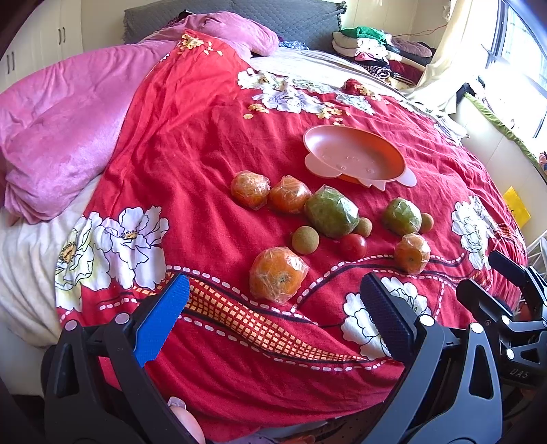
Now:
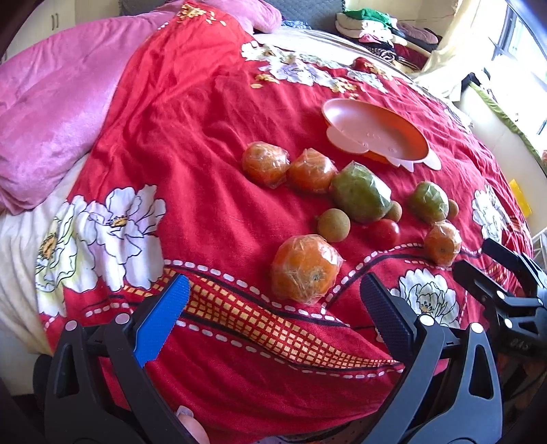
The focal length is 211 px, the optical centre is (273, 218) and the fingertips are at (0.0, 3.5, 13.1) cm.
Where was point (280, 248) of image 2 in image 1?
[256, 257]
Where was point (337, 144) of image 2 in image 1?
[313, 170]
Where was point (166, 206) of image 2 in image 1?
[169, 223]
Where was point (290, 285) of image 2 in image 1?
[262, 286]
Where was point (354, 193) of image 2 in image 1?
[323, 213]
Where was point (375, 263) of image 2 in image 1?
[342, 271]
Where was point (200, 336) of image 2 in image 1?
[193, 326]
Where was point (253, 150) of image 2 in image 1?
[239, 178]
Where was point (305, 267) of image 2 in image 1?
[273, 272]
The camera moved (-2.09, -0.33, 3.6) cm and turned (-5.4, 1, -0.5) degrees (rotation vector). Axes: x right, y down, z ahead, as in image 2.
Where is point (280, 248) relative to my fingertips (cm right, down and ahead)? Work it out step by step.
In image 1: (256, 257)
Lens distortion: small
With the camera's turn undone = (256, 257) rotated by (5.4, -1, 0.5) degrees = (252, 237)
Shift in x = 252 - 280 = -28 px
Pixels from centre = 252 - 273 = -21 px
Depth = (focal length * move right - pixels from centre * move ahead) / shift = (211 * (-2.09) - (-21) * 3.6) / (-28) = (-440.99 - (-75.6)) / (-28) = -365.39 / (-28) = 13.0 cm
Right of the camera = (x - centre x) * depth / focal length = (280 - 273) * 13.0 / 211 = 0.4 cm
Down from the camera = (y - centre y) * depth / focal length = (248 - 218) * 13.0 / 211 = 1.8 cm
From the fingertips = (right, down, depth) - fingertips = (0.4, 1.8, 13.0) - (0.0, 3.5, 13.1) = (0.4, -1.7, -0.1) cm
Would the fingertips close on that exact spot? maybe
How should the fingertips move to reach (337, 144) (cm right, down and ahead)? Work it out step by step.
In image 1: (313, 170)
Lens distortion: too large to triangulate
Depth ~ 19.2 cm
Right of the camera ~ 6.4 cm
Down from the camera ~ -7.2 cm
From the fingertips = (right, down, depth) - fingertips = (6.4, -7.2, 19.2) - (0.0, 3.5, 13.1) = (6.4, -10.7, 6.1) cm
Would the fingertips close on that exact spot? no
